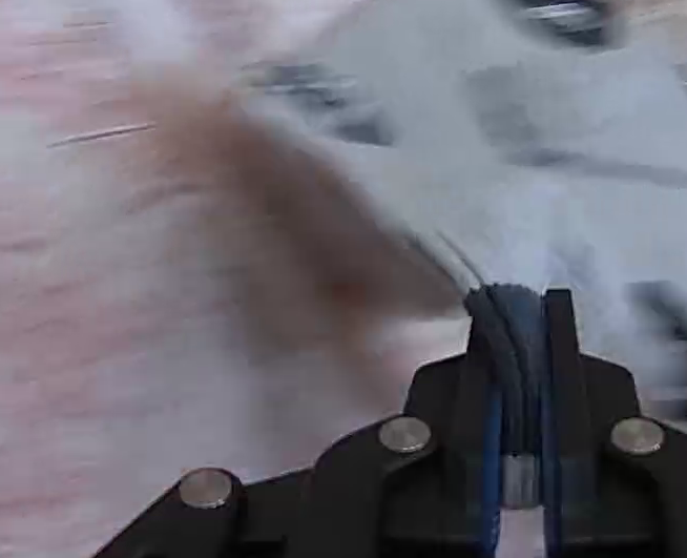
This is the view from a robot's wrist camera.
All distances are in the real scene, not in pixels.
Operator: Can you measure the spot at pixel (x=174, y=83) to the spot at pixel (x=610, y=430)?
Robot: 26.7 centimetres
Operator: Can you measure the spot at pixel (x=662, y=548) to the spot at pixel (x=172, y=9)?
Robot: 32.9 centimetres
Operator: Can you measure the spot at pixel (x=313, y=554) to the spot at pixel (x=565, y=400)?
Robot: 4.3 centimetres
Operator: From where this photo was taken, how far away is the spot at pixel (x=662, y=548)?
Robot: 6.1 centimetres
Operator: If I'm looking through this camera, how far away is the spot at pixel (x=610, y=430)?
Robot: 8.1 centimetres
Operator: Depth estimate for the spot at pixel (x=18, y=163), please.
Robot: 24.3 centimetres
